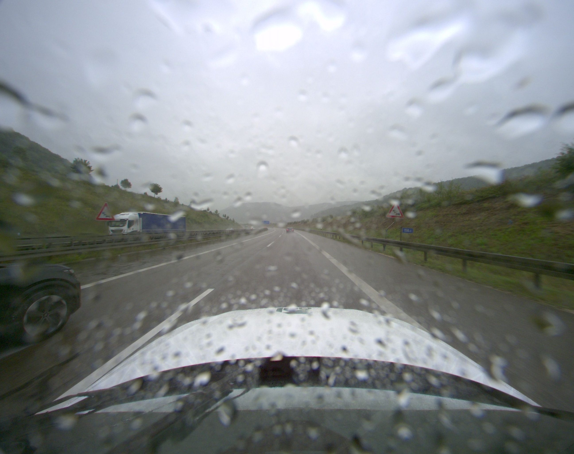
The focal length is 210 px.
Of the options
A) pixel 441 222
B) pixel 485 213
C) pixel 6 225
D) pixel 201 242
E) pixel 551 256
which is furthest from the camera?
pixel 6 225

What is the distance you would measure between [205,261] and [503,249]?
42.0ft

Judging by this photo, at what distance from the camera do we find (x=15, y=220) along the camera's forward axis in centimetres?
2783

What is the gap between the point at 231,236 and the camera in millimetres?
36722

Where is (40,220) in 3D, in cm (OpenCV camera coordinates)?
(-3573, -79, 3066)

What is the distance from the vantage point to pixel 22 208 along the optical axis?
32.2 m

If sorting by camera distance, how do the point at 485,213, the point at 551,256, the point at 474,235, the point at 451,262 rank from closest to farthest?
the point at 551,256
the point at 451,262
the point at 474,235
the point at 485,213

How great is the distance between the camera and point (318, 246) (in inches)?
643

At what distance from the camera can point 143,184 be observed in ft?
43.5

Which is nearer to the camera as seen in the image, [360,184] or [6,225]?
[360,184]

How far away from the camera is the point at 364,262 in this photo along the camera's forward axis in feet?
28.9

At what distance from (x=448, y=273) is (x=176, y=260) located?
1113 centimetres

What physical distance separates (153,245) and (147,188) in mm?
5130

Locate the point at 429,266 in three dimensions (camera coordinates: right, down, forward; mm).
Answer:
(5048, 1464, 7820)

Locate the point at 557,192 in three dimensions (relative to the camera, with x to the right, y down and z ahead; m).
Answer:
(12.83, -1.56, 10.36)

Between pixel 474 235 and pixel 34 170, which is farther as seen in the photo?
pixel 34 170

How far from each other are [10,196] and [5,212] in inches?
317

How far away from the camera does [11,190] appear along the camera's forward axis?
117 feet

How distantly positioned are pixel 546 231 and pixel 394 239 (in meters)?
5.54

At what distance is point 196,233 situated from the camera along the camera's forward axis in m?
23.8

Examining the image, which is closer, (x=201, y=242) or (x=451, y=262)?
(x=451, y=262)

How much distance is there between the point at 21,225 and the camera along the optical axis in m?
27.9

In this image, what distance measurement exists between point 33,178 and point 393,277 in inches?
2765
